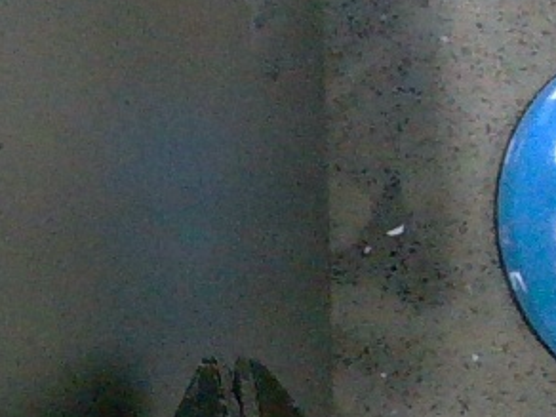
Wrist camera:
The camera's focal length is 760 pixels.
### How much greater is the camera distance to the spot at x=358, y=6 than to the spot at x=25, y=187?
The spot at x=358, y=6 is 0.210 metres farther back.

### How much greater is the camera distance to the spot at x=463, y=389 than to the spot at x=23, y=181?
The spot at x=463, y=389 is 0.205 metres farther back.

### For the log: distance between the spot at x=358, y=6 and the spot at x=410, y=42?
0.024 metres or so.

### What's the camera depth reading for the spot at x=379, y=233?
The camera is 0.287 metres from the spot at x=379, y=233.

